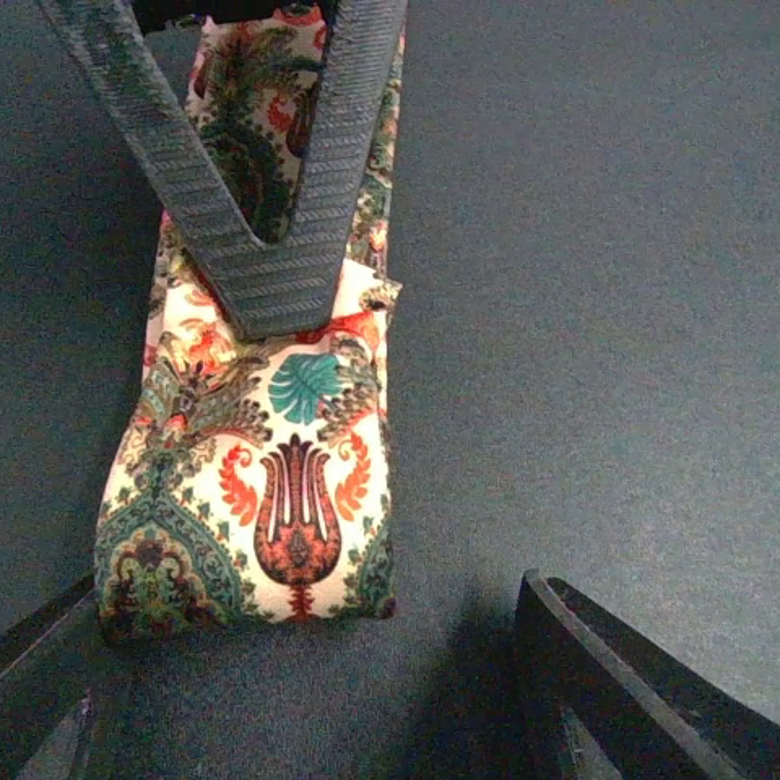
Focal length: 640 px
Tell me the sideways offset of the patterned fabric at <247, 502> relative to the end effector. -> left 1.0 centimeters
